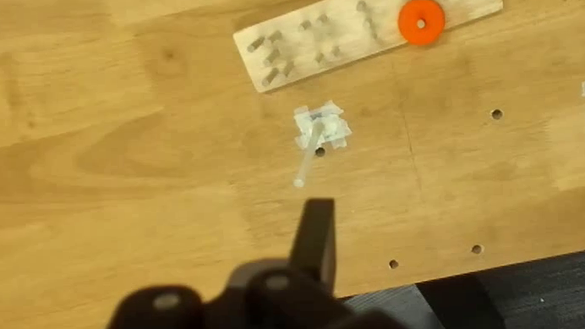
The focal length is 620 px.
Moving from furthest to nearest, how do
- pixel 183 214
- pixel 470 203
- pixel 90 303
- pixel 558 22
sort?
pixel 90 303 > pixel 183 214 > pixel 470 203 > pixel 558 22

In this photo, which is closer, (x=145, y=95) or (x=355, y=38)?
(x=355, y=38)

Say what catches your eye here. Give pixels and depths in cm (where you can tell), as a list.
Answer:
- wooden stand (348, 26): 50.0 cm
- orange ring (420, 35)
- thin pale post (307, 156)
- table (95, 123): 57.6 cm

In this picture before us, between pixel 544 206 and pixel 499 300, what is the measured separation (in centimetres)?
95.6

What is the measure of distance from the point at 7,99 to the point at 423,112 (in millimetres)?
361

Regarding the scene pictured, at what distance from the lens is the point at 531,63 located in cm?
50.2

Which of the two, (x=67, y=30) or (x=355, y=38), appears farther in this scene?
(x=67, y=30)

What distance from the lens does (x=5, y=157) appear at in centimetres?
60.0

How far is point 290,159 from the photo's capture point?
0.564 m

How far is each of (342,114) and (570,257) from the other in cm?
104.0

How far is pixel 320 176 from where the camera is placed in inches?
22.28

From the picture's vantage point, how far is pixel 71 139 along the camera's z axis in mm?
585

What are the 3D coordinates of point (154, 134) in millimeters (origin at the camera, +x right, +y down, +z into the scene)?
(-120, -26, 572)

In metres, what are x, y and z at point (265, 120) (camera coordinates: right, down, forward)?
(-0.023, -0.039, 0.553)

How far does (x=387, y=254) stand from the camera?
58.8cm

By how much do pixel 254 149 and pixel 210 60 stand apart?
0.283 ft

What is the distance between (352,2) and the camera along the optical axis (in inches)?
19.39

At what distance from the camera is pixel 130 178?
592 mm
